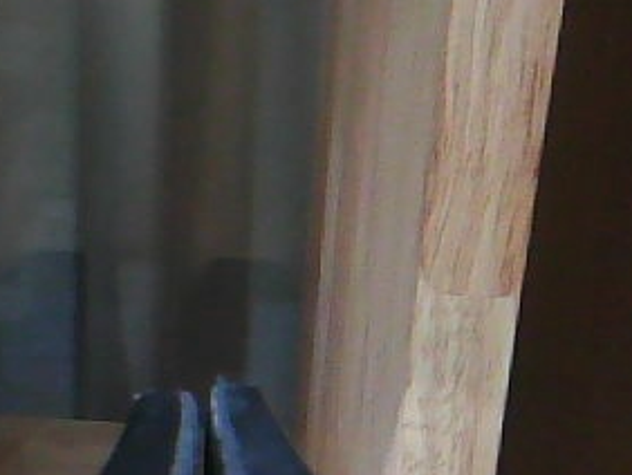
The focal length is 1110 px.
What's the distance between the spot at (140, 438) and the spot at (54, 382), in mm? Digits only. 570
What's the distance between the spot at (474, 12) and the spot at (366, 124), in mm? Digits only. 180
What's the distance between the spot at (474, 72) and the spot at (256, 442), in mm? Digits only. 139
Depth to the spot at (628, 157), please. I need it in mm. Digits only. 428
i need the depth for the spot at (474, 72)
I need it in mm. Digits only. 226
